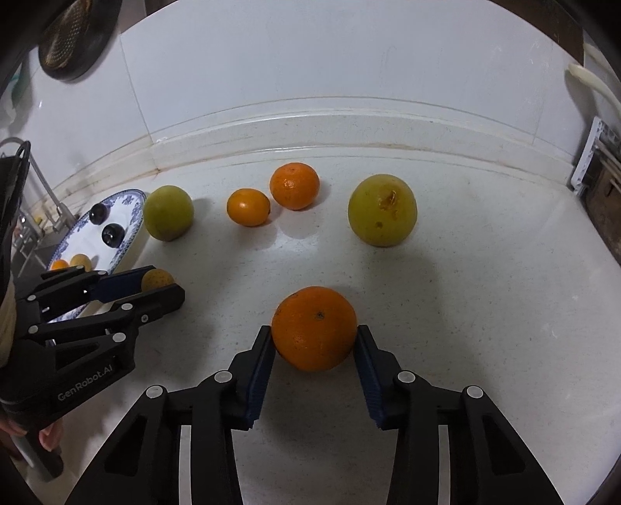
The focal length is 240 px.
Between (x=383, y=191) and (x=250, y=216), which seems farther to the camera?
(x=250, y=216)

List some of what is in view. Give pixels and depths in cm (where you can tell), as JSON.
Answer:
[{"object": "tap", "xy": [47, 187]}, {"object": "large orange", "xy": [313, 328], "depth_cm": 9.9}]

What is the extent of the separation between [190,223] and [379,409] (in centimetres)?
20.0

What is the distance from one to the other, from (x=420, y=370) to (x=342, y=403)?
46 mm

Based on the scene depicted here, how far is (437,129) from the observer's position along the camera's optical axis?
0.232 metres

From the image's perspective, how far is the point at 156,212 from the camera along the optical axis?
6.40 inches

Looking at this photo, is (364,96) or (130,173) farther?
(130,173)

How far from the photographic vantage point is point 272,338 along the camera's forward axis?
11.1 centimetres

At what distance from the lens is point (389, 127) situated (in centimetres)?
24.1

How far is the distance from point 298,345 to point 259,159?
23.9cm

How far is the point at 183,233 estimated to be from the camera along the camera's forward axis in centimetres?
19.3

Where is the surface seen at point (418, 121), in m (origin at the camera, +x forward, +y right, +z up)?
(0.229, 0.125, 0.174)

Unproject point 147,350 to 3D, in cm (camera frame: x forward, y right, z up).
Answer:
(12.7, -11.3, -5.7)

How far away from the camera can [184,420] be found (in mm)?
60

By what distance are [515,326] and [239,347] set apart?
181 millimetres

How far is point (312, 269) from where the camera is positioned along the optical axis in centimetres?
15.9

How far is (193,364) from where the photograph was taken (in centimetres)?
12.2

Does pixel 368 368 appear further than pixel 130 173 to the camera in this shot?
No
